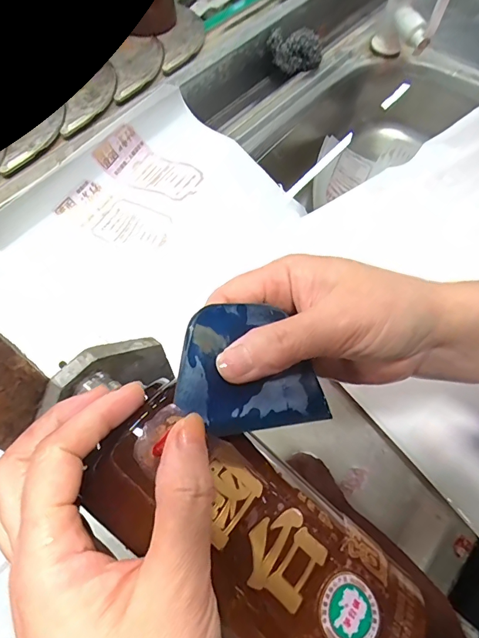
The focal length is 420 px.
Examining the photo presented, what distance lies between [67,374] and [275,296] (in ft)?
0.371

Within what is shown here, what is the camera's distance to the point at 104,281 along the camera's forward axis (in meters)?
0.391

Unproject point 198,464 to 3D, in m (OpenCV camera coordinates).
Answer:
(-0.016, 0.056, 0.161)

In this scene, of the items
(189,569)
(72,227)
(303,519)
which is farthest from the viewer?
(72,227)

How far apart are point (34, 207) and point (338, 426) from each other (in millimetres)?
349

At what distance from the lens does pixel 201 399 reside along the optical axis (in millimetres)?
181

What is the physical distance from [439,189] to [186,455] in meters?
0.483

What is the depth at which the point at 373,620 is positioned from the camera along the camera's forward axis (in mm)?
175

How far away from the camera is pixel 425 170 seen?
493 millimetres

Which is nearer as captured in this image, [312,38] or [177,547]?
[177,547]

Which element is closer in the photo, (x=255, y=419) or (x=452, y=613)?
(x=255, y=419)

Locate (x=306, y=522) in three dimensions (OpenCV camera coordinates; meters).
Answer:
(0.030, 0.092, 0.187)

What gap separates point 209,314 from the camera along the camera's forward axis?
19.3 cm

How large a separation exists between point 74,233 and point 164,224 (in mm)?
92

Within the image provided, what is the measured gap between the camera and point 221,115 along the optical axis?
548 mm

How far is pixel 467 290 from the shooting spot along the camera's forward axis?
0.220 m

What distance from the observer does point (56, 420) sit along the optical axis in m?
0.185

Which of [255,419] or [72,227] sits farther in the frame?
[72,227]

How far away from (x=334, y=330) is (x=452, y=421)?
193 millimetres

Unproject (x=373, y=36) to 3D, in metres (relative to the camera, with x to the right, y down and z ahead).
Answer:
(0.177, -0.373, 0.549)

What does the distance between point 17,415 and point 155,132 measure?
1.191 ft

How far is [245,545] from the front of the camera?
0.574 ft

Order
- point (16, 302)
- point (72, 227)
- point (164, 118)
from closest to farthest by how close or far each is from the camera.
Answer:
point (16, 302) → point (72, 227) → point (164, 118)
